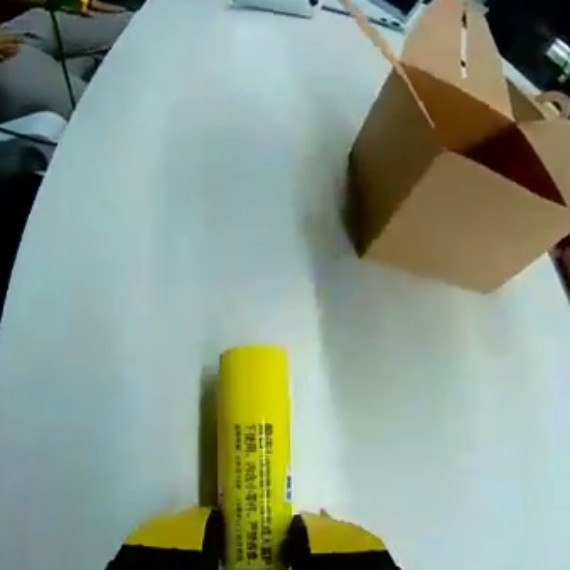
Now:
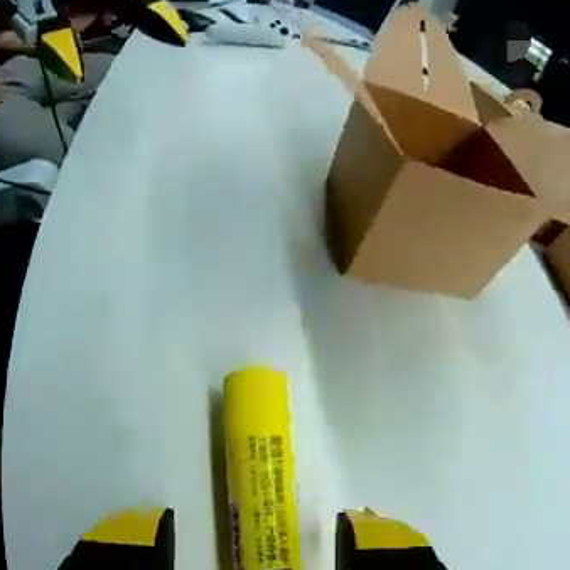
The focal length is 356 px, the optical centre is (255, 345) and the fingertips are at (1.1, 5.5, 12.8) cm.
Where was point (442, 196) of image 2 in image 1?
[473, 190]
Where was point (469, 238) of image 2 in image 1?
[494, 235]
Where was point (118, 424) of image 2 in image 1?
[111, 396]
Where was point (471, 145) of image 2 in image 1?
[502, 141]
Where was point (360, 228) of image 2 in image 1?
[385, 211]
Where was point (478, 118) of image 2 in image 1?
[511, 115]
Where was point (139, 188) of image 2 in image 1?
[149, 146]
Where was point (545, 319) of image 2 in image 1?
[557, 325]
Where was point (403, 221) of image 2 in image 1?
[430, 209]
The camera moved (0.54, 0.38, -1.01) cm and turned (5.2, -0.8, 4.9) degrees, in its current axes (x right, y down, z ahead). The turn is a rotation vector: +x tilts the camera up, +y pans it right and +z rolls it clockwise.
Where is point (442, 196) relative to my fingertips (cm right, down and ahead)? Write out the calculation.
In image 1: (473, 190)
Lens distortion: too large to triangulate
Depth by eye ~ 13.3 cm
Right of the camera ~ 8.3 cm
Down from the camera ~ -6.7 cm
Offset = (right, down, depth) - fingertips = (8.3, -6.7, 13.3) - (1.1, 5.5, 12.8) = (7.2, -12.2, 0.5) cm
If I closed now, would that point be between the fingertips? no
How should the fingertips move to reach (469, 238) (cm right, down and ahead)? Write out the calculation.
In image 1: (494, 235)
Lens distortion: too large to triangulate
Depth by eye ~ 15.4 cm
Right of the camera ~ 11.1 cm
Down from the camera ~ -5.5 cm
Offset = (right, down, depth) - fingertips = (11.1, -5.5, 15.4) - (1.1, 5.5, 12.8) = (10.0, -11.0, 2.6) cm
If I closed now, would that point be between the fingertips? no
